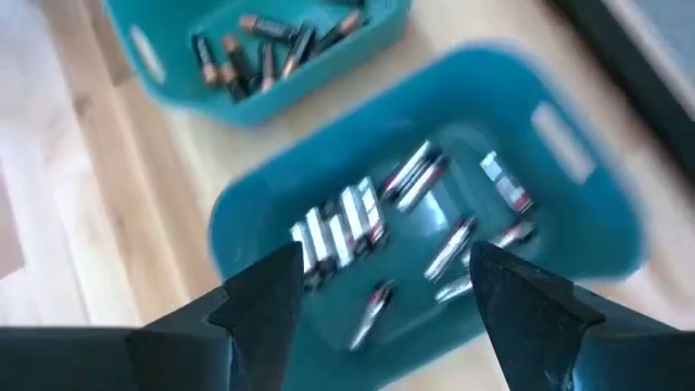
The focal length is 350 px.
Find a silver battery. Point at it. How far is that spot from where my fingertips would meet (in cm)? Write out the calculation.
Where the fingertips would meet: pixel (384, 258), depth ≈ 10.9 cm
Silver battery: pixel (513, 191), depth ≈ 24.4 cm
Forward = object depth − fingertip depth = 24.4 − 10.9 = 13.5 cm
Right of the fingertips ≈ 10.3 cm
Down from the fingertips ≈ -2.3 cm
Distance = √(forward² + right² + down²) = √(13.5² + 10.3² + (-2.3)²) = 17.1 cm
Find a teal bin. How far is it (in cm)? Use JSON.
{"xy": [476, 103], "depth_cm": 23.4}
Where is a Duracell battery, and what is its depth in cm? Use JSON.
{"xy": [266, 27], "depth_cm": 29.3}
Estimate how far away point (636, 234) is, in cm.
16.9
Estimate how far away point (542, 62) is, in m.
0.268
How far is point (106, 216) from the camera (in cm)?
30.6
